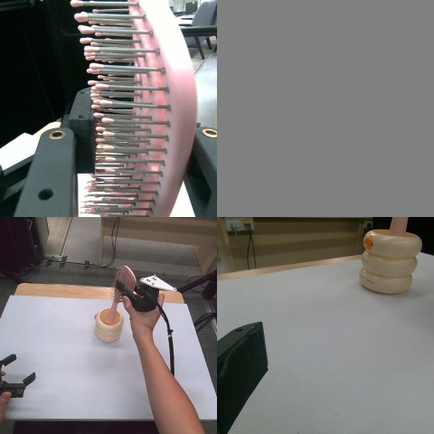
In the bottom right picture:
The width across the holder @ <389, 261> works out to 9.7 cm.
